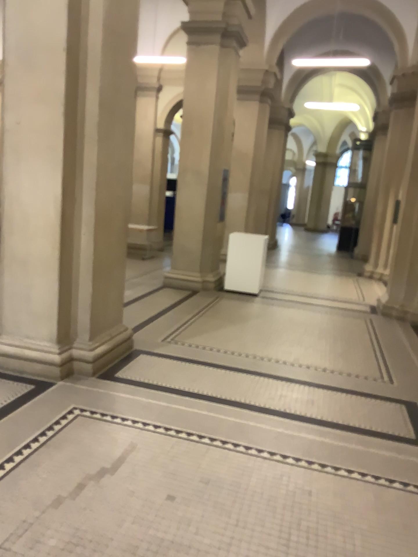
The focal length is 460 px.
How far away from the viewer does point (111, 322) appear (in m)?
4.31

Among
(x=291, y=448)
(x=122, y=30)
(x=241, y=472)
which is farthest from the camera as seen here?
(x=122, y=30)

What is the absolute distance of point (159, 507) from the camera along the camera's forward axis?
2334mm

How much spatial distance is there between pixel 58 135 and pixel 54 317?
1.45 m

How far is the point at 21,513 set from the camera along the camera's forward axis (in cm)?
220

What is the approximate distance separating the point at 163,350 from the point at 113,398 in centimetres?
116

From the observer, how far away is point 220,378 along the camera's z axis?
4047mm

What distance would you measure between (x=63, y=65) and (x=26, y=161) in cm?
78

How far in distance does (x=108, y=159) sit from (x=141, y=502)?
2729mm

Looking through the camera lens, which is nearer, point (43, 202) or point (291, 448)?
point (291, 448)

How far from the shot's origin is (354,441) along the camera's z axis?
316 centimetres

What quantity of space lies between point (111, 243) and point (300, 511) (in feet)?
8.89

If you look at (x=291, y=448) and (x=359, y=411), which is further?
(x=359, y=411)

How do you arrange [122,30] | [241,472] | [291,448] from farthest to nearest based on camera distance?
[122,30] > [291,448] > [241,472]

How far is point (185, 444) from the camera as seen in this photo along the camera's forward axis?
9.65 feet

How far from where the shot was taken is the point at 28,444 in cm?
277

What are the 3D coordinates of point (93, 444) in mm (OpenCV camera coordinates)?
(-713, 1068, 2840)

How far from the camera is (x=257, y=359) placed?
15.0ft

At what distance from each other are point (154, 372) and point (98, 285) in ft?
3.02

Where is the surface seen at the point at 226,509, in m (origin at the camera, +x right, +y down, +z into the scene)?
(0.09, 1.23, 2.37)

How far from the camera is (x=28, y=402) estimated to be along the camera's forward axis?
328 centimetres

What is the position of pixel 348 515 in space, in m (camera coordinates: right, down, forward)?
(0.74, 1.28, 2.40)

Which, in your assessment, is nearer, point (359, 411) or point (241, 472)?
point (241, 472)
